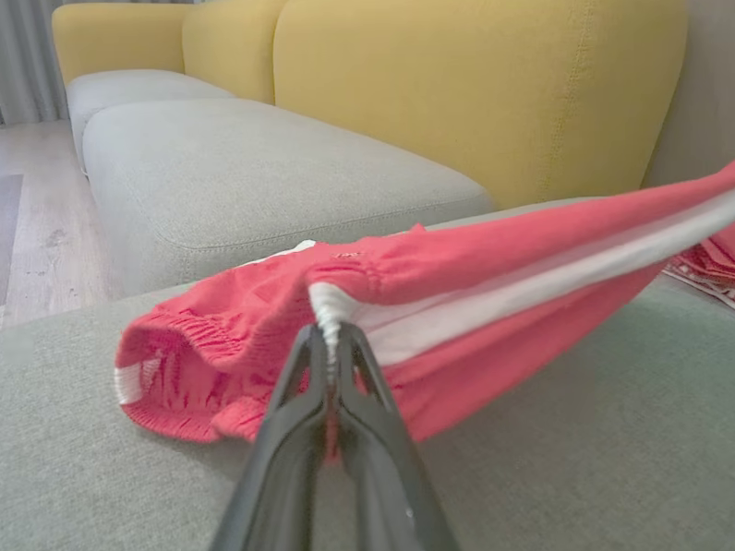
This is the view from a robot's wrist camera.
Between the surface at (92, 19) and the surface at (183, 482), the lens is nearest to the surface at (183, 482).
Between the surface at (427, 289) and the surface at (117, 85), the object deeper in the scene is the surface at (117, 85).
From where the picture was taken, the surface at (30, 494) is about 6.9 inches away.
Seen from the camera, of the surface at (126, 76) and the surface at (513, 305) the further one is the surface at (126, 76).
The 3D distance between the surface at (92, 19) and the surface at (30, 494) comes to 106.5 inches.
